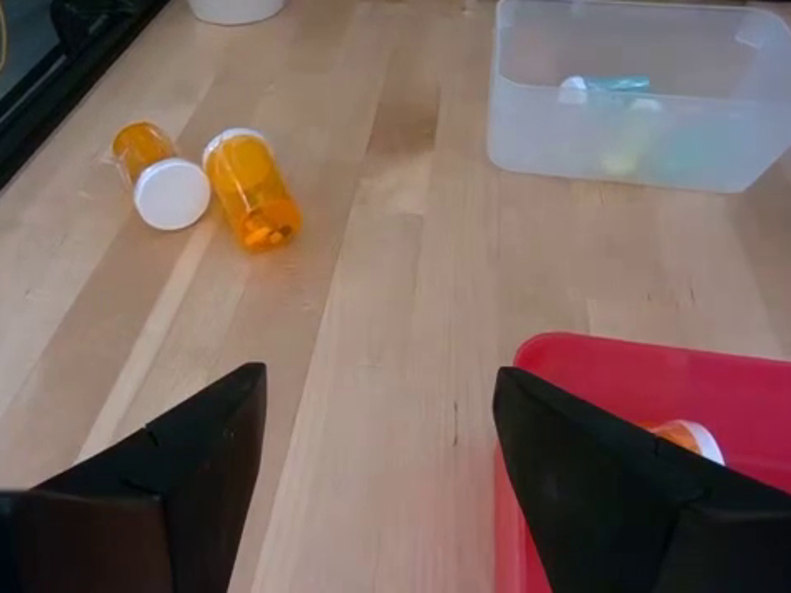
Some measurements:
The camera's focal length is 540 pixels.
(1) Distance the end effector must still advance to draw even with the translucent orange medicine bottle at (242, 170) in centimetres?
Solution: 22.8 centimeters in the pointing direction.
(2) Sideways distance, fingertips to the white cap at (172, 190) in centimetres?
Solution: Best guess: 10.8 centimeters to the left.
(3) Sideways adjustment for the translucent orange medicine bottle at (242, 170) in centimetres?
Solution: 6.5 centimeters to the left or so.
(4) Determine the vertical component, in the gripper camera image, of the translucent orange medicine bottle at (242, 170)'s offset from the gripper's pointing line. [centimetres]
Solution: A correction of 1.8 centimeters up.
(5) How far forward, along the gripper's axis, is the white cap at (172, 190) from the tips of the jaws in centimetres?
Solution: Something like 22.6 centimeters.
